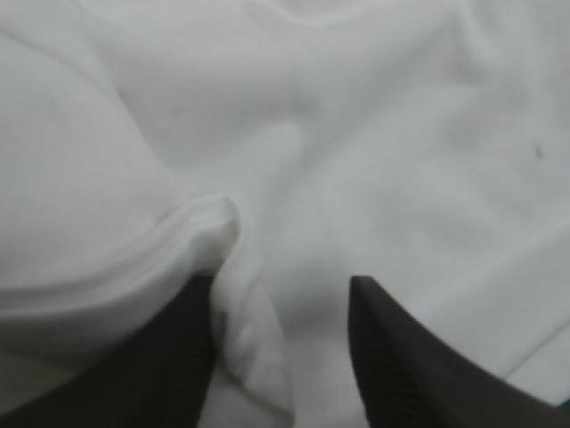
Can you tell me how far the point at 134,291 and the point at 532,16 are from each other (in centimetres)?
14.9

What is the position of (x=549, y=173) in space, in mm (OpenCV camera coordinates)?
(98, -7, 162)

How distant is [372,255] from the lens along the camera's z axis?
145mm

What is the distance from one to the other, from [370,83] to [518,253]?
0.087m

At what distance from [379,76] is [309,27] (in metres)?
0.026

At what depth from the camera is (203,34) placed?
4.70 inches

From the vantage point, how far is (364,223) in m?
0.143

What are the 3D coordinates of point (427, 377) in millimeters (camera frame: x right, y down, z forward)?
(24, 30, 72)

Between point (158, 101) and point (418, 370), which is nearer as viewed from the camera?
point (418, 370)

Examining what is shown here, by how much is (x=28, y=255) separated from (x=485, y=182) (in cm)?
14.0

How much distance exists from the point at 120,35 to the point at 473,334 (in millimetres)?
150

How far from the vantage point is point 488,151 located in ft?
0.504

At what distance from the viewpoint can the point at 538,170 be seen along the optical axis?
0.527 ft

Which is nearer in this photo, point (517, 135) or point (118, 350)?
point (118, 350)

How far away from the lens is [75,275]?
3.72 inches

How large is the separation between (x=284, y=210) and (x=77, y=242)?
0.059 metres

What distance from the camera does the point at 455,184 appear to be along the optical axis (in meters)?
0.152

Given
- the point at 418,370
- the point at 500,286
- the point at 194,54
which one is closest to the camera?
the point at 418,370

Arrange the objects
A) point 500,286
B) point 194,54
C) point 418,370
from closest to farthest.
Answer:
point 418,370
point 194,54
point 500,286

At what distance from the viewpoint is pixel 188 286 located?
108 millimetres

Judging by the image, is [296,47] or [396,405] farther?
[296,47]

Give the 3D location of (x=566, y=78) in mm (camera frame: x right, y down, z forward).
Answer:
(100, -40, 156)

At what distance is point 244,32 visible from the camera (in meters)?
0.123
